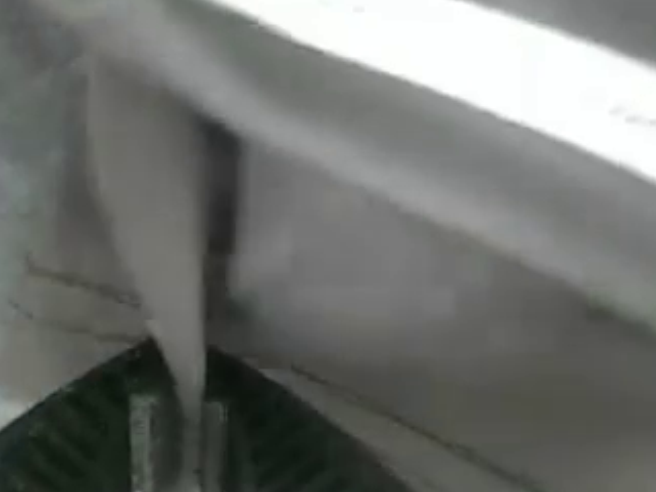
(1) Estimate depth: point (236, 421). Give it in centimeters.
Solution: 11.7 cm
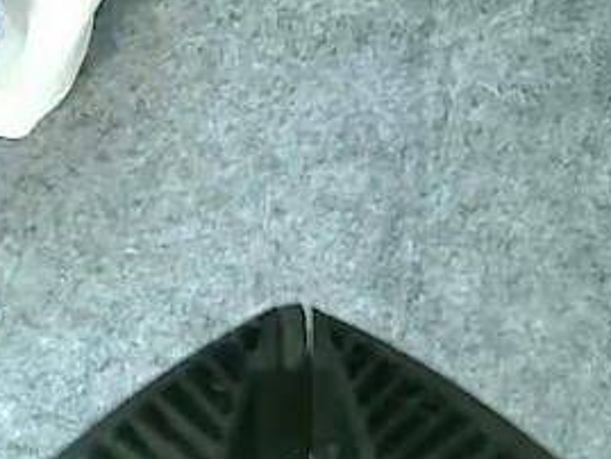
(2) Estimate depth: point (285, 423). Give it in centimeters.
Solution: 12.2 cm
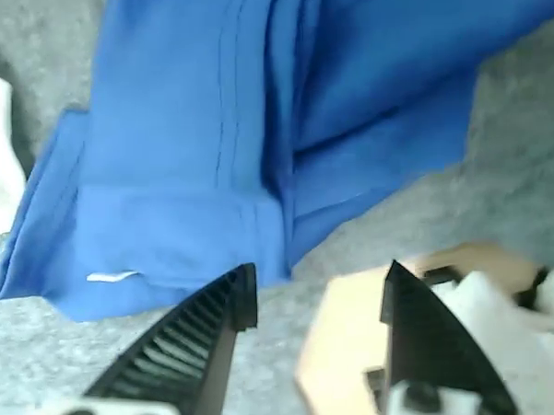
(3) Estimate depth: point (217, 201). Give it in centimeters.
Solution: 18.8 cm
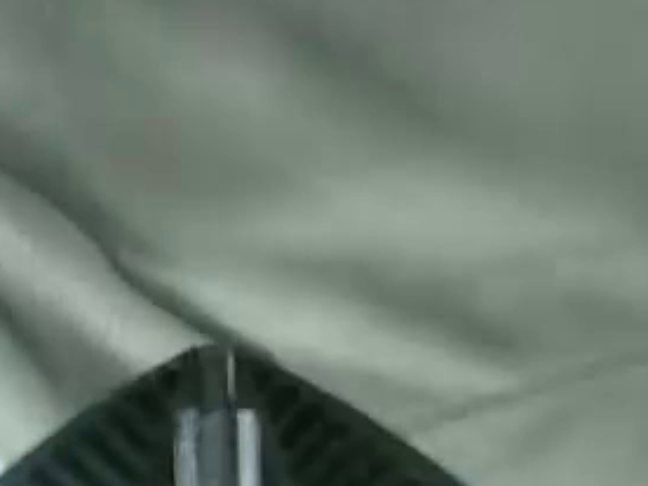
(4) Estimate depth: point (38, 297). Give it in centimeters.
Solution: 15.4 cm
